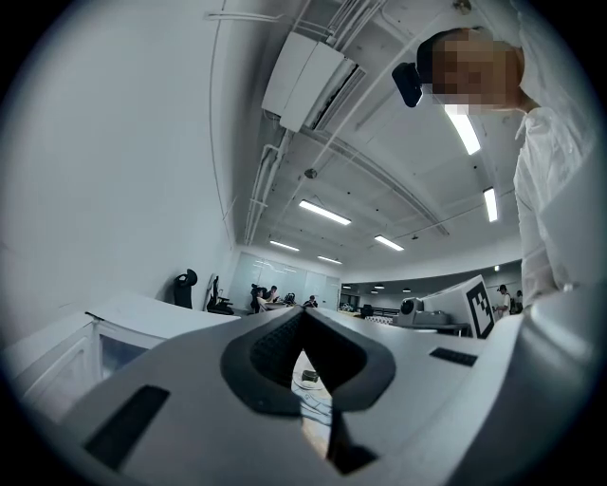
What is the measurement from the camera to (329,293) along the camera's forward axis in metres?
5.149

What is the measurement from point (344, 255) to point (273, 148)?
4.952 m

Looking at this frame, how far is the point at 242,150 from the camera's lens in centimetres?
184.8

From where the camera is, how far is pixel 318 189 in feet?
10.996

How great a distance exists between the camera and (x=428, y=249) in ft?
13.169

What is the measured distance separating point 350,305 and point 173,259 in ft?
18.315

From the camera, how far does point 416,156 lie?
1834mm

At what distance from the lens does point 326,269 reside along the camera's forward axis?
5.523m

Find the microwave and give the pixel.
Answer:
[85, 346]

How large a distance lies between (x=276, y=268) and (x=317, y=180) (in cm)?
329.3

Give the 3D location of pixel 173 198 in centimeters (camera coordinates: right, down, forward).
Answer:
(-94.2, -30.4, 79.8)

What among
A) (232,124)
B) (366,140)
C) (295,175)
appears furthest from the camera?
(295,175)

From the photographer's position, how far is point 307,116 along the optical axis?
4.293 ft

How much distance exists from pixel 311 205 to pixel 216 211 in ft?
5.516

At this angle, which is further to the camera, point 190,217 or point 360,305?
point 360,305

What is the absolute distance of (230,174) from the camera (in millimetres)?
1875

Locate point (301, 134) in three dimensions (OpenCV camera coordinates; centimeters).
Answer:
(-4.3, -182.1, 211.1)

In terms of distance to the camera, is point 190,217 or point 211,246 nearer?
point 190,217
